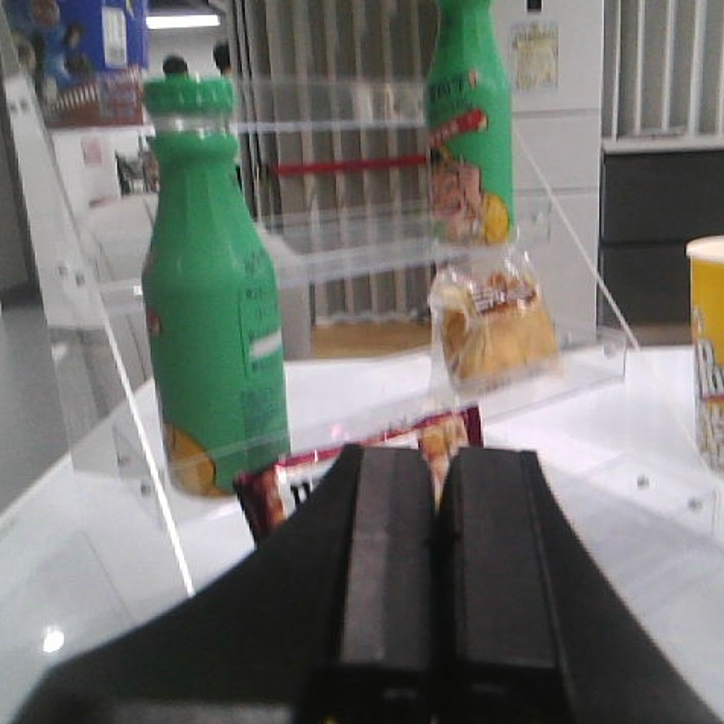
5 inches wide hole, the green bottle at <207, 274> pass or not
Reply YES or NO. -> YES
How long is the green bottle at <207, 274> please? -> It comes to about 7.9 inches.
What's the camera's distance to the green bottle at <207, 274>? -> Estimated at 14.1 inches.
